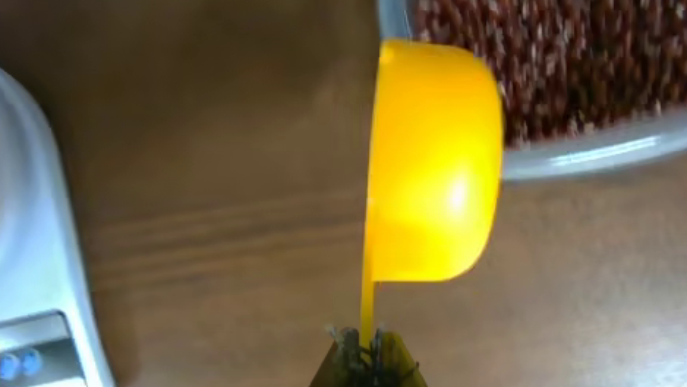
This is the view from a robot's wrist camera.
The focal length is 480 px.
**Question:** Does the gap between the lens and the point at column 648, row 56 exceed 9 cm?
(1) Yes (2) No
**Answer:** (1) Yes

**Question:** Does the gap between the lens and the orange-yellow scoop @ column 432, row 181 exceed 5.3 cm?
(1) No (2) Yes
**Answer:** (2) Yes

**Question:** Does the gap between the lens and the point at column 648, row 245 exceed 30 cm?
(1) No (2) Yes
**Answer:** (1) No

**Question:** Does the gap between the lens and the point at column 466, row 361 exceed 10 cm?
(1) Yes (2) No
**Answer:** (1) Yes

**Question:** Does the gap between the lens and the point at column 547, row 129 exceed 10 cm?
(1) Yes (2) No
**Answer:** (1) Yes

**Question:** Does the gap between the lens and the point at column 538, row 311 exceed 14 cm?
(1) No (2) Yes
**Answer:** (2) Yes

